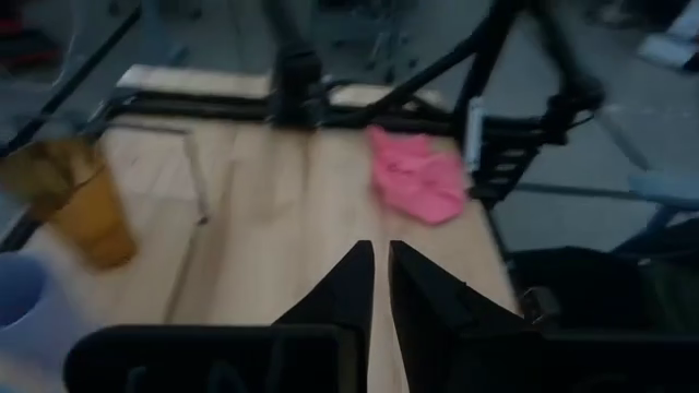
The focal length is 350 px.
**From the camera, how far is the spot at pixel (x=185, y=39)? In feet, please. Digits only.**
8.3

**Which one is deeper in the image, the spot at pixel (x=305, y=111) or the spot at pixel (x=631, y=87)?**
spot at pixel (x=631, y=87)

**Of the spot at pixel (x=138, y=219) and the spot at pixel (x=102, y=21), which is a longer way from the camera?**
spot at pixel (x=102, y=21)

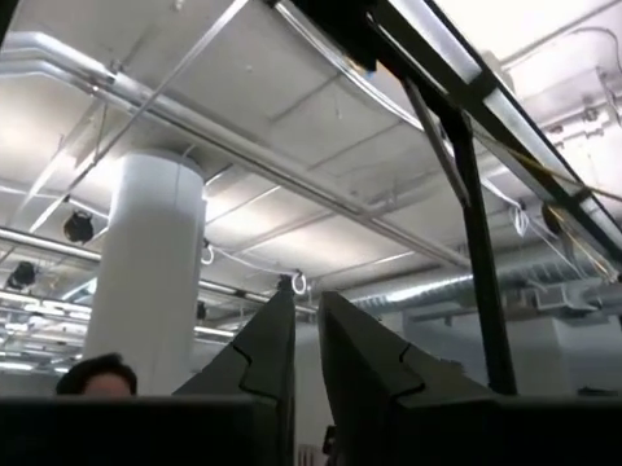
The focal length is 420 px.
**From the camera, how far is the spot at pixel (x=140, y=78)? In feet, please. Digits only.**
7.7

**Which one is deeper in the image, the spot at pixel (x=31, y=214) or the spot at pixel (x=161, y=357)?**
spot at pixel (x=31, y=214)

**Of the spot at pixel (x=419, y=290) and the spot at pixel (x=7, y=110), which is a longer way from the camera?**
spot at pixel (x=419, y=290)

